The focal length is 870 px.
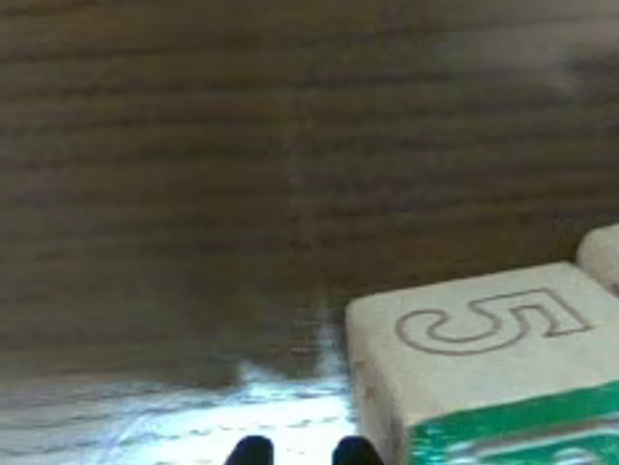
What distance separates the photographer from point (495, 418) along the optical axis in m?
0.082

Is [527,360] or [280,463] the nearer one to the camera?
[527,360]

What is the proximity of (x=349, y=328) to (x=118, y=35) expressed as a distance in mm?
44

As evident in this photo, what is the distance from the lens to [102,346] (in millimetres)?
105

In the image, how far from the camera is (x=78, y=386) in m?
0.106

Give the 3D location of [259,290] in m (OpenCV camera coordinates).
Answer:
(-0.006, 0.007, 0.106)

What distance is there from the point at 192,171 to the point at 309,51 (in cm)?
1.9

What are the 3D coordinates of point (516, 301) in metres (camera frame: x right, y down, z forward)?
(0.024, 0.008, 0.101)

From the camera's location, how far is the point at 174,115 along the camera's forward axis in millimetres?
99

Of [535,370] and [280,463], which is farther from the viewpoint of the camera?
[280,463]

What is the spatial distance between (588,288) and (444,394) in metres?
0.028

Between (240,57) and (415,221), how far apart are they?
0.096 ft

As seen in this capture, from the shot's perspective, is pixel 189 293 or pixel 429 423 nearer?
pixel 429 423

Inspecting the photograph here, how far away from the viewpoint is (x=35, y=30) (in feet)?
0.308

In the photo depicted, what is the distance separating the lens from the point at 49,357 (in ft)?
0.343

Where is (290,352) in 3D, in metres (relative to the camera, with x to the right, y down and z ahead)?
(-0.002, 0.015, 0.109)

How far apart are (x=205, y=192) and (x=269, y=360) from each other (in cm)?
2.3

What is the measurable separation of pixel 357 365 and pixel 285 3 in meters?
0.043

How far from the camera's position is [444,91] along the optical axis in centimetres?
10.3

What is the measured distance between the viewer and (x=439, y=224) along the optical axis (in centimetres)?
10.7

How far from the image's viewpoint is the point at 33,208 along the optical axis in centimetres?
9.9
